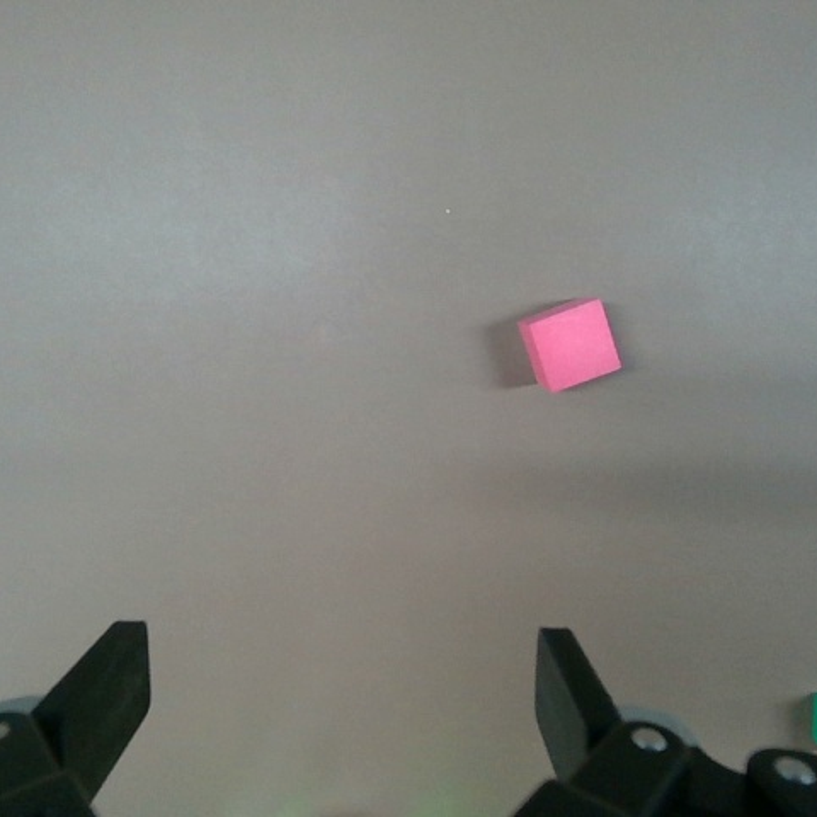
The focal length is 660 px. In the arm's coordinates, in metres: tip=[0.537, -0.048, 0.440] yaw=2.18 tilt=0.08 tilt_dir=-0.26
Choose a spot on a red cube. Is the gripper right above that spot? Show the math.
Red cube: pixel (571, 342)
Going straight down, the gripper lands at: (403, 415)
Gap right in the picture: about 0.137 m
Gap up in the picture: about 0.065 m
Picture right, in the arm's axes = (cos(yaw), sin(yaw)) = (cos(2.18), sin(2.18)) = (-0.572, 0.820)
Picture up, in the arm's axes = (-sin(yaw), cos(yaw)) = (-0.820, -0.572)
Move = gap right * picture right + gap up * picture up = 0.137 * (-0.572, 0.820) + 0.065 * (-0.820, -0.572) = (-0.132, 0.075) m
Target = tip + move = (0.537, -0.048) + (-0.132, 0.075) = (0.405, 0.027) m
Length of the move = sqrt((-0.132)^2 + 0.075^2) = 0.152 m
Lined up (within 0.02 m)? 0.152 >= 0.02, so no
